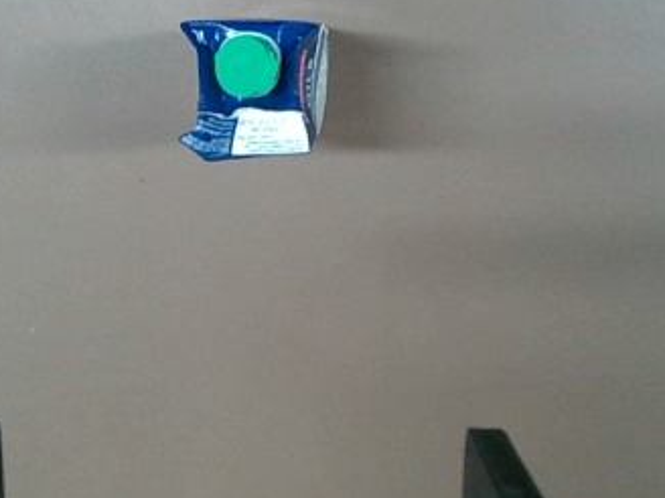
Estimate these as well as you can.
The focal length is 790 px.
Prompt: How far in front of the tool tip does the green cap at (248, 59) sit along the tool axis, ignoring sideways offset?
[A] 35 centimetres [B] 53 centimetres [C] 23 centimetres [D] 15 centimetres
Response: [C]

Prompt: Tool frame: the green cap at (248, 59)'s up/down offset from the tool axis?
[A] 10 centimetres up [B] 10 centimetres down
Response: [A]

